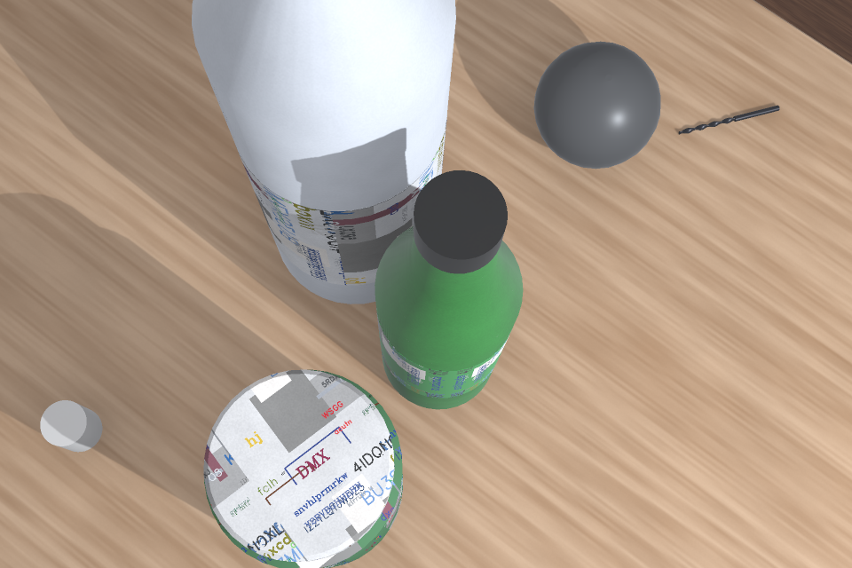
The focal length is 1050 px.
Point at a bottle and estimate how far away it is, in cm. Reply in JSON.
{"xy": [448, 293], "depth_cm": 37.1}
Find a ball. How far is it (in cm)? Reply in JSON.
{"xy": [597, 105], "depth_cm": 52.6}
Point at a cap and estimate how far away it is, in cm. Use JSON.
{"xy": [71, 426], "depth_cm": 51.6}
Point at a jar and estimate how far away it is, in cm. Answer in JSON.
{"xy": [303, 470], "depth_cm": 41.7}
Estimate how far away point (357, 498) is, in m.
0.41
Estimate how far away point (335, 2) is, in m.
0.30
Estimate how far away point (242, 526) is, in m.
0.41
